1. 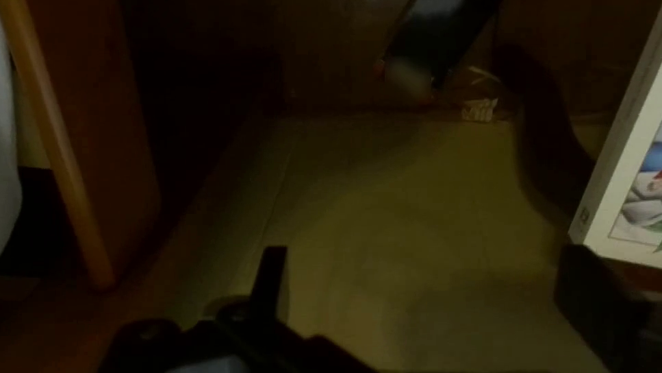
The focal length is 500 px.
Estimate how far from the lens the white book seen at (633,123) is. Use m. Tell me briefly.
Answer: 0.267 m or so.
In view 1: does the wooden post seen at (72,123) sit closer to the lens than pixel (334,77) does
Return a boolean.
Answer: true
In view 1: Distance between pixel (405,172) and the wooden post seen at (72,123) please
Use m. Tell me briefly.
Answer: ~0.461 m
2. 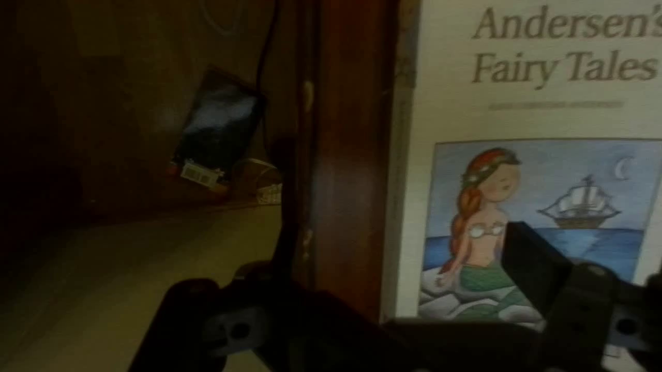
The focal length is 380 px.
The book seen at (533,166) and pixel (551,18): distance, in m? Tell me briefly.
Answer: roughly 0.062 m
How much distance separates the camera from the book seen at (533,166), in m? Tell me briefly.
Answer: I'd estimate 0.175 m.
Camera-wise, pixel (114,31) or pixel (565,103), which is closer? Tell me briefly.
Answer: Pixel (565,103) is the nearer one.
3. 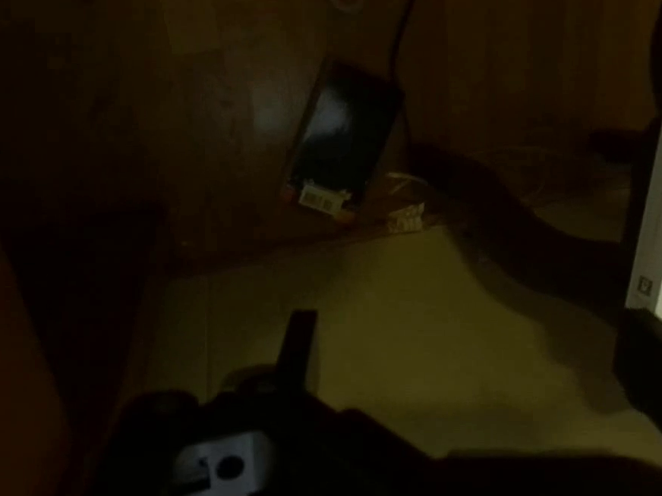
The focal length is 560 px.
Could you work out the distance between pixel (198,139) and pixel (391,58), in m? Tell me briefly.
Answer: ~0.272 m
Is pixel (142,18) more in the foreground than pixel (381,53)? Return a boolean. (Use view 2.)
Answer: false
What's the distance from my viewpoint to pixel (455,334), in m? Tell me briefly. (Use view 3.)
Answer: Pixel (455,334) sits about 0.554 m away.
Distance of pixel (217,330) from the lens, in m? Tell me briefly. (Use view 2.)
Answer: The depth is 0.105 m.
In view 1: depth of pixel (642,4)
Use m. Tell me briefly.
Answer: 0.731 m from the camera.
